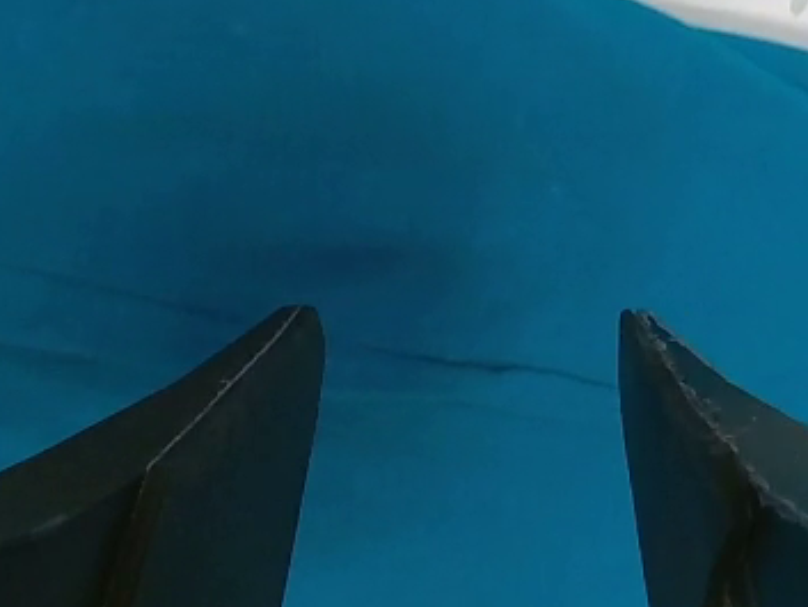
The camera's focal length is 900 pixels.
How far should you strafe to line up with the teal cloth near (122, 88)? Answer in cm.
5.8 cm to the left
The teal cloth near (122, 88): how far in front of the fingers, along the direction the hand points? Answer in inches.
1.2 in
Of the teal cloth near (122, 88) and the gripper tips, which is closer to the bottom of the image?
the gripper tips
